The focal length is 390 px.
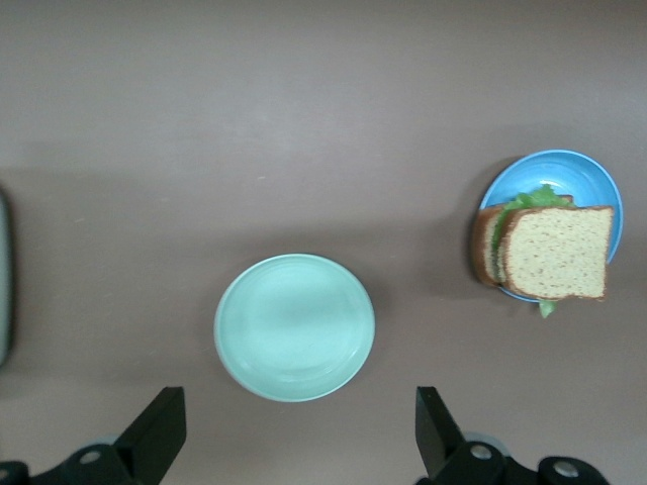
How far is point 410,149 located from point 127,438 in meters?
0.447

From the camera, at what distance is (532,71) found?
0.485 meters

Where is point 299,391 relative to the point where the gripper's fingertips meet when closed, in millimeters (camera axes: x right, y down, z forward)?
(-26, 132, 359)

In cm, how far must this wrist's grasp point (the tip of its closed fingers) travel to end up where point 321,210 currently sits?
34.8

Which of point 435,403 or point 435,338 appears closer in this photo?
point 435,403

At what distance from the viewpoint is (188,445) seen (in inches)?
21.22

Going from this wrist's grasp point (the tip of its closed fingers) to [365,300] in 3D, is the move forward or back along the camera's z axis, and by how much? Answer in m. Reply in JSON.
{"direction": "forward", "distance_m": 0.337}

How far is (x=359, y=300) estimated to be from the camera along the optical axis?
505 millimetres

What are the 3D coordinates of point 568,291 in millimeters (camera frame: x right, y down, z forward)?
(283, 52, 455)

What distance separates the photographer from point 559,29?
479 millimetres

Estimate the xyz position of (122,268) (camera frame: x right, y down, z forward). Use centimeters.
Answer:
(-25.5, 2.7, 48.7)

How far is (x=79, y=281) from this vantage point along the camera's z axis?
1.589 ft

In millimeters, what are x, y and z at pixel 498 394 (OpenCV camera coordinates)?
(250, 215, 566)

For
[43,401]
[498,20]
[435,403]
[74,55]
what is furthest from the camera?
[43,401]

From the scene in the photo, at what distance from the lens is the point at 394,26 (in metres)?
0.462

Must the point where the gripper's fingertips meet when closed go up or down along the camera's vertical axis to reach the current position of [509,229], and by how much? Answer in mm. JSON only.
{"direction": "up", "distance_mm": 81}

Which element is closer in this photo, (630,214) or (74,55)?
(74,55)

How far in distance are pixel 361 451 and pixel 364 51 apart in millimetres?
539

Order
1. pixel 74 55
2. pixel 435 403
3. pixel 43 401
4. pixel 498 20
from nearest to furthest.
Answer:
pixel 435 403 < pixel 74 55 < pixel 498 20 < pixel 43 401

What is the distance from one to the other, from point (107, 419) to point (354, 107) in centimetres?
52.1

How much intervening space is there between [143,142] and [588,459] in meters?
0.782

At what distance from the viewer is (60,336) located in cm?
49.5

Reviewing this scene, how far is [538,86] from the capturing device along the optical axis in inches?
19.27

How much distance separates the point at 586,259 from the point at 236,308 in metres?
0.427

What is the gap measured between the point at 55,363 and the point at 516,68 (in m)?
0.695

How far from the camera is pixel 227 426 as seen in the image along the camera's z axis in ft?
1.769
